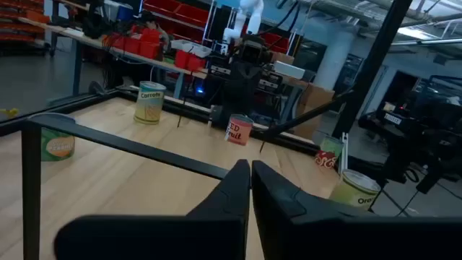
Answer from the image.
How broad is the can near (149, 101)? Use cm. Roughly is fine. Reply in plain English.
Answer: The real width of the can near (149, 101) is roughly 6 cm.
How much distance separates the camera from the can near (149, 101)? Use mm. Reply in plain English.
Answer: Relative to the camera, the can near (149, 101) sits at a depth of 599 mm.
